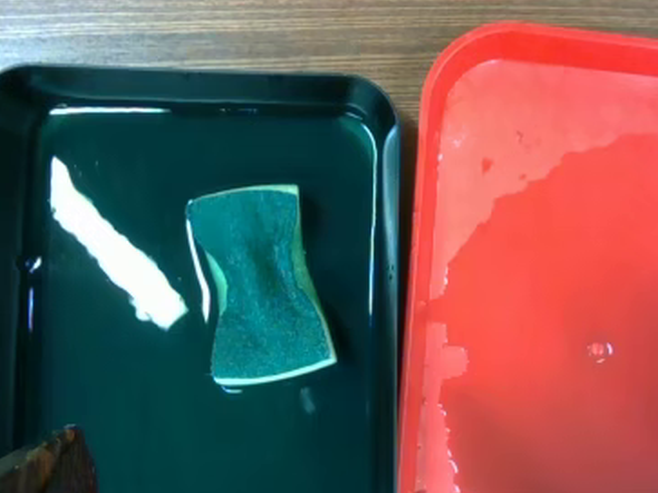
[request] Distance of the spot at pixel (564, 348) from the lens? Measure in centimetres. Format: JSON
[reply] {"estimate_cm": 29.7}
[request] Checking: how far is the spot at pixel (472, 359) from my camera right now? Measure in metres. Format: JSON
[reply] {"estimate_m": 0.297}
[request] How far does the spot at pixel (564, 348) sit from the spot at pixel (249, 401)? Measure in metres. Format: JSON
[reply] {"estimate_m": 0.164}
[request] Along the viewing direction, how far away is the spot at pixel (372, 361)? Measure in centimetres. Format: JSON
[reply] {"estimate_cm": 29.6}
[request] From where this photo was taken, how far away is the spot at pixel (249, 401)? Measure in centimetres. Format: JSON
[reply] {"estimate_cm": 29.7}
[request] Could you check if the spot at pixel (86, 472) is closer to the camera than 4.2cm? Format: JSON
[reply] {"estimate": false}
